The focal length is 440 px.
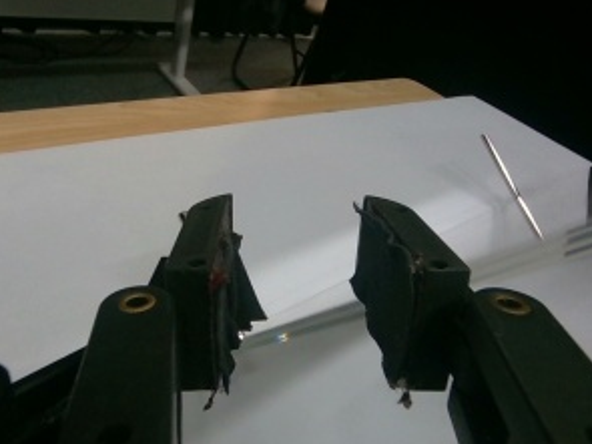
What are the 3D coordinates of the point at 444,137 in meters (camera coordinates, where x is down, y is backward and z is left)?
(-0.094, -0.502, -0.165)

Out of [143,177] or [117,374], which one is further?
[143,177]

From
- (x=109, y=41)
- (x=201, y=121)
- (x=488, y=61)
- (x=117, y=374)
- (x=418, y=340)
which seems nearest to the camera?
(x=117, y=374)

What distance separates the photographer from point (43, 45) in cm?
180.4

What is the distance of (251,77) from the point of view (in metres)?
2.209

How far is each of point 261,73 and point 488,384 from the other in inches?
93.26

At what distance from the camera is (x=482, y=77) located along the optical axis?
1042mm

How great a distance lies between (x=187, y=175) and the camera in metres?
0.308

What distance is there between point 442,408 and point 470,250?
15.0cm

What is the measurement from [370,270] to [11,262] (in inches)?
7.68

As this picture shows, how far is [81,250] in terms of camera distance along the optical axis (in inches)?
8.97

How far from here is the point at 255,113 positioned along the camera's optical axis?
45.9 cm

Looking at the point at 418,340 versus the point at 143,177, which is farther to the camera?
the point at 143,177

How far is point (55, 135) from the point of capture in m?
0.330

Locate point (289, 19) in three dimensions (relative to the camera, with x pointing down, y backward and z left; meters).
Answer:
(-0.849, -1.819, 0.028)

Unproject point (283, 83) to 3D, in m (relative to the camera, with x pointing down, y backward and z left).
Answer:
(-0.721, -2.265, 0.066)

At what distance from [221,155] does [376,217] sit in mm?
260

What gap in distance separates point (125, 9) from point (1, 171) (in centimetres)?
166.2

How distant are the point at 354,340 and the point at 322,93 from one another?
38.8 centimetres

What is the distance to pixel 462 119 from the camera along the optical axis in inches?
22.34

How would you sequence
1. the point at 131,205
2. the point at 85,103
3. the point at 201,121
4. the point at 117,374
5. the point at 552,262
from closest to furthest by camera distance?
the point at 117,374
the point at 131,205
the point at 552,262
the point at 201,121
the point at 85,103

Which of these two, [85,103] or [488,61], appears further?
[85,103]

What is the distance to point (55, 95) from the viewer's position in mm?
1531
